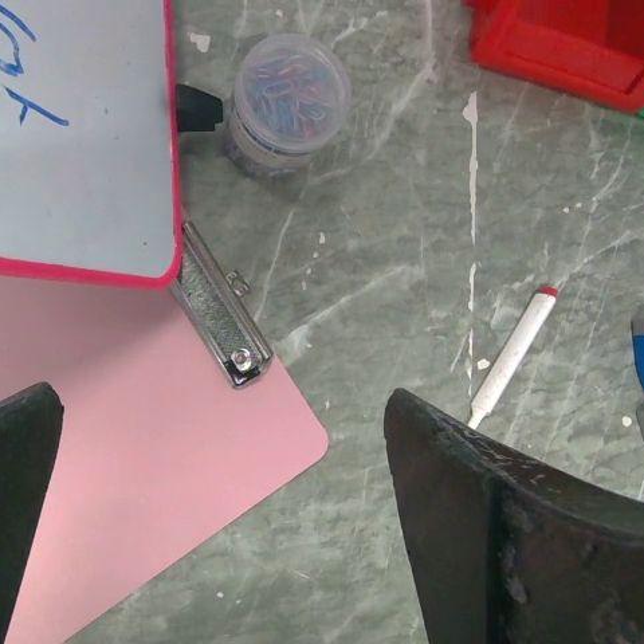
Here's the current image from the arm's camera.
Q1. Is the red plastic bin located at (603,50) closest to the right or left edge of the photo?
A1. right

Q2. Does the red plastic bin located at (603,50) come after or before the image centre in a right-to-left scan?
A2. before

